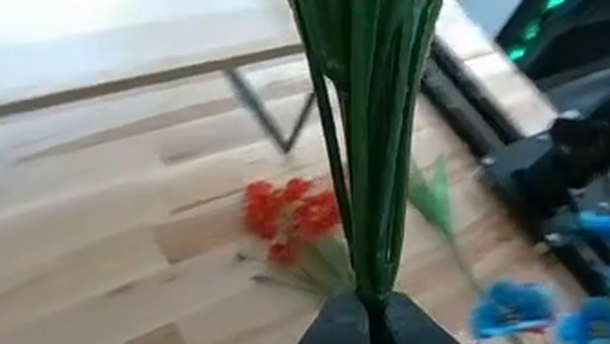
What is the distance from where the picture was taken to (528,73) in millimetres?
1854

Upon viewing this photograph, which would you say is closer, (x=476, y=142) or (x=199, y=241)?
(x=199, y=241)

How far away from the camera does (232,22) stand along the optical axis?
45.5cm

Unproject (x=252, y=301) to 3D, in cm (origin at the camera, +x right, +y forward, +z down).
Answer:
(-4.3, 48.0, 10.7)

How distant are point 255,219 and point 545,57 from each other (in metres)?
1.562

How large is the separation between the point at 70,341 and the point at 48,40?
0.206 meters

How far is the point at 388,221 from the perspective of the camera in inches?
4.04

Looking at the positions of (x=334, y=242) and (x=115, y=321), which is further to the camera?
(x=334, y=242)

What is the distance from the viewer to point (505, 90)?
2.538ft

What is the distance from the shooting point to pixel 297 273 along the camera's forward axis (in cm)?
50.7

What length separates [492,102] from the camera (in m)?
0.726

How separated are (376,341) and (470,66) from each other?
74.2 cm

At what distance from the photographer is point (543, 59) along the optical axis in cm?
181.0

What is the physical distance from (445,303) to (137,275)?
27.6 centimetres

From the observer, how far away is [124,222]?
0.489m

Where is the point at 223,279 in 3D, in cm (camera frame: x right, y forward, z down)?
(-6.8, 48.4, 8.9)

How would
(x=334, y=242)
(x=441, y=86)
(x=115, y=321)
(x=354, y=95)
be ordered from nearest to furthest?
(x=354, y=95) < (x=115, y=321) < (x=334, y=242) < (x=441, y=86)

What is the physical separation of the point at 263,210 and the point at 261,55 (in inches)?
5.64

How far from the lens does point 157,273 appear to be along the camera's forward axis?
18.48 inches

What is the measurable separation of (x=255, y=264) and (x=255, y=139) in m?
0.142

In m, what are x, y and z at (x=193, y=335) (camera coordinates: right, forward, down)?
(-0.085, 0.446, 0.126)

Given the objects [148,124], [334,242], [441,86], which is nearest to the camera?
[334,242]

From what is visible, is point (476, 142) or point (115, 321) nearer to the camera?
point (115, 321)
